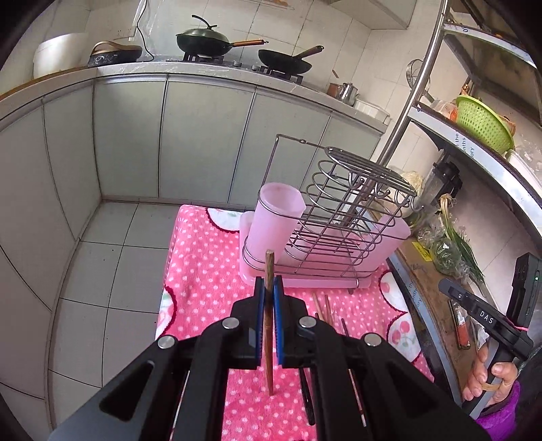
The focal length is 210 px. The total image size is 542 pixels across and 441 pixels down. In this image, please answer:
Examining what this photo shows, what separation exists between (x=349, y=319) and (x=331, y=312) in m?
0.04

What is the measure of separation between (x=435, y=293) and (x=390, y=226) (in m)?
0.34

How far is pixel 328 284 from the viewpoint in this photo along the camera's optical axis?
35.8 cm

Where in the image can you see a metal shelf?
[474, 149]

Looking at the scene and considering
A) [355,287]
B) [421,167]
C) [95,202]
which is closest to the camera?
[355,287]

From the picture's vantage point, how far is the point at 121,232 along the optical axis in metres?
0.87

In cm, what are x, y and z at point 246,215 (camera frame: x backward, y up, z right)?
(-42.0, 3.0, -4.6)

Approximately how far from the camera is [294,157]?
1.05 meters

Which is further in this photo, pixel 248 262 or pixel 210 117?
pixel 210 117

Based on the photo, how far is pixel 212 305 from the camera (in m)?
0.30

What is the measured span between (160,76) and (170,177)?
52.8 centimetres

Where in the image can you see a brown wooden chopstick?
(269, 326)

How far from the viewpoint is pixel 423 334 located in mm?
371

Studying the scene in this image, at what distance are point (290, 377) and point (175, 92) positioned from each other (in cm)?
100.9

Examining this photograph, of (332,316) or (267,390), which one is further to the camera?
(332,316)

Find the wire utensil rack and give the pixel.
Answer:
(342, 217)

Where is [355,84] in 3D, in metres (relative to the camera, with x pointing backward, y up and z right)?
(-1.193, 1.095, 0.649)

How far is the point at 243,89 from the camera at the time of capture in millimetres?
752

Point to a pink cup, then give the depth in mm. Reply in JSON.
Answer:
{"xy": [276, 221], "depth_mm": 258}

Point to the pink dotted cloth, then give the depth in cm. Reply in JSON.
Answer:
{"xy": [203, 258], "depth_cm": 35.2}

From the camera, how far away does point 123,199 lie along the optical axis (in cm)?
98.5

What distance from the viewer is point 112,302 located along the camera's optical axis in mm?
621

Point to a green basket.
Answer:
(483,124)
